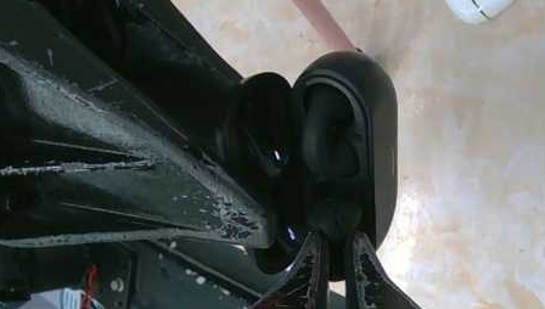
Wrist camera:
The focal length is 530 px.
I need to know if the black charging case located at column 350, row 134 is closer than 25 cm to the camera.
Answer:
yes
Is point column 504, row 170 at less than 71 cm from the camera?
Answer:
yes
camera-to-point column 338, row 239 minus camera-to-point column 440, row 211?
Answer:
-17.9 cm
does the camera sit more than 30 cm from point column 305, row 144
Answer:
no
